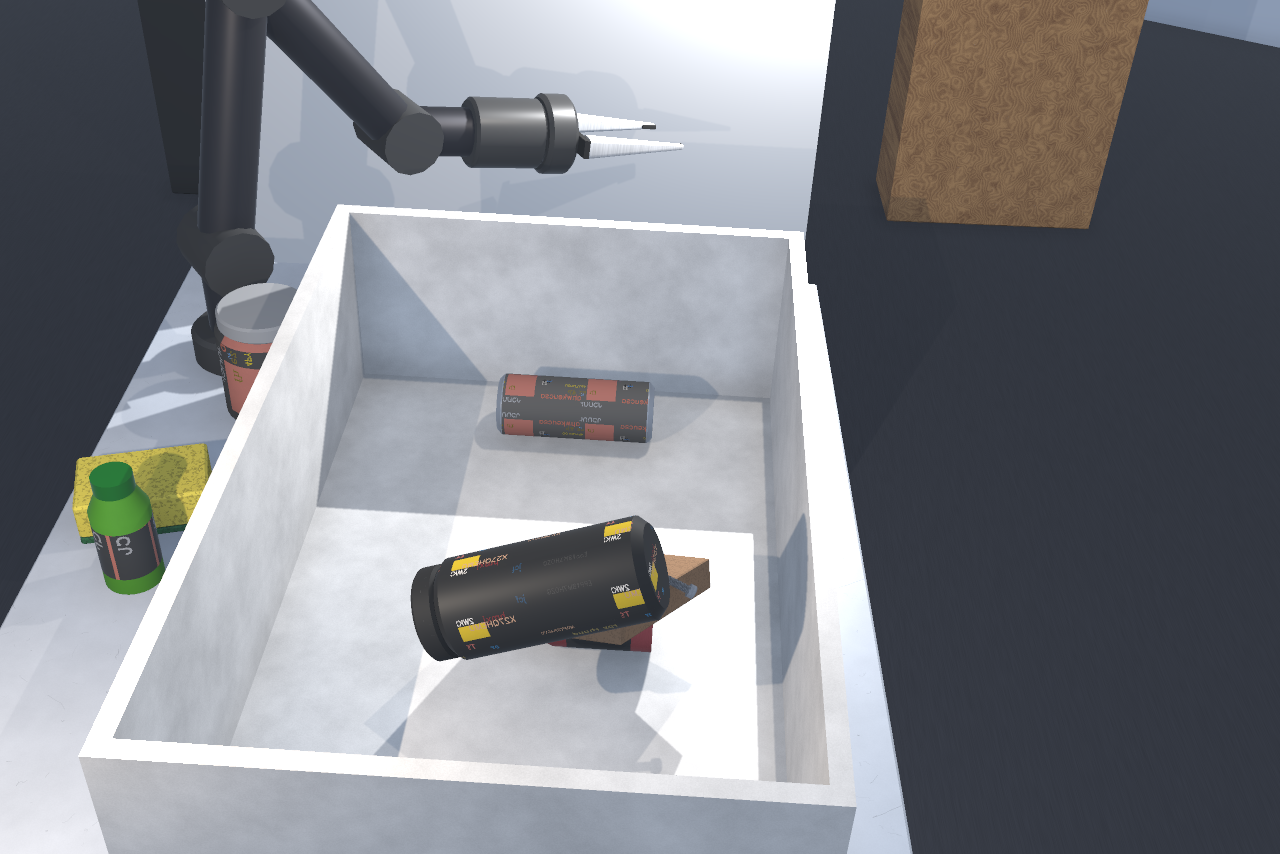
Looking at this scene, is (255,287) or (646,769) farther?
(255,287)

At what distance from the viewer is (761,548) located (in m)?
1.114

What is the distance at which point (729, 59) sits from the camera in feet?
4.943

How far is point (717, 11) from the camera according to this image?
1475 millimetres

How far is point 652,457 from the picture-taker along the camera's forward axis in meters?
1.202

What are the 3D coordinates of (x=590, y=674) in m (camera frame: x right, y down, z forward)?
(-0.036, 0.178, 0.998)

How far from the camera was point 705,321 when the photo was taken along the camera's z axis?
123.2cm

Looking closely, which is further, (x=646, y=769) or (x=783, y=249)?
(x=783, y=249)

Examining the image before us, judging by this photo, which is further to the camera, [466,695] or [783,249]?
[783,249]

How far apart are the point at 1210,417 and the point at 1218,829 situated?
3.065 ft

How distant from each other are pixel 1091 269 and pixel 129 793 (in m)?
2.523

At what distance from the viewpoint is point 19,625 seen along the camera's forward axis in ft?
3.343

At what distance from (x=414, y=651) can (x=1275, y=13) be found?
12.182 ft

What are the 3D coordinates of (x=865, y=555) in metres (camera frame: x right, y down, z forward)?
(0.349, 0.199, 2.152)

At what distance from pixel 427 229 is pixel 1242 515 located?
161.5cm

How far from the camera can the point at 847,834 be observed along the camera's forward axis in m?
0.723

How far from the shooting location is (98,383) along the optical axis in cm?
242.9
